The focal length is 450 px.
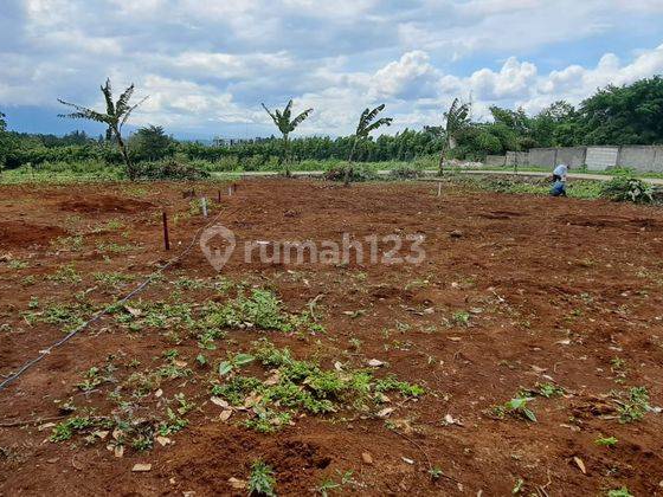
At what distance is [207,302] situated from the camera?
5.44 m

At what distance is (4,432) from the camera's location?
2948 mm

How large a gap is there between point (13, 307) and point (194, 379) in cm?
298

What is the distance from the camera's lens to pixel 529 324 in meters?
5.20

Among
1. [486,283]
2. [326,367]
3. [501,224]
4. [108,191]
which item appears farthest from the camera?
[108,191]

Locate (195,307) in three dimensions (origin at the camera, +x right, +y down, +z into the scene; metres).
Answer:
(-1.62, 0.70, 5.31)

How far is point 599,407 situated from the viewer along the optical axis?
140 inches

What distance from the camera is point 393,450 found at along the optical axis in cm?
294

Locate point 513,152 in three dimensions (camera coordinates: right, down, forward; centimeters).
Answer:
(1572, -838, 3984)

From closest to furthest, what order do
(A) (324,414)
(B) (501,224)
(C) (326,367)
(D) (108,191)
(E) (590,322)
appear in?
(A) (324,414) → (C) (326,367) → (E) (590,322) → (B) (501,224) → (D) (108,191)

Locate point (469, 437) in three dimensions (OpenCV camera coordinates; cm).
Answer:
(94, 129, 313)

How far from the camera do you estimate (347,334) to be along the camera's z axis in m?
4.77

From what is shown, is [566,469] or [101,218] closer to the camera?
[566,469]

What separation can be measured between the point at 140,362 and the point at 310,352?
153 centimetres

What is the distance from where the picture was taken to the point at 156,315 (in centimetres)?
501

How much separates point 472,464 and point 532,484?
0.33m

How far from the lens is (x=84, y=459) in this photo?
2.73 m

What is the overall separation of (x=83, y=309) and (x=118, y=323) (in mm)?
699

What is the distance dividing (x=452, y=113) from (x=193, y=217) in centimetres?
1944

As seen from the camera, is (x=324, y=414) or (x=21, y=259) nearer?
(x=324, y=414)

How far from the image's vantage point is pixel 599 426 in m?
3.31

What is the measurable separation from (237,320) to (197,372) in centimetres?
112

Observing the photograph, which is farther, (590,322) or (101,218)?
(101,218)
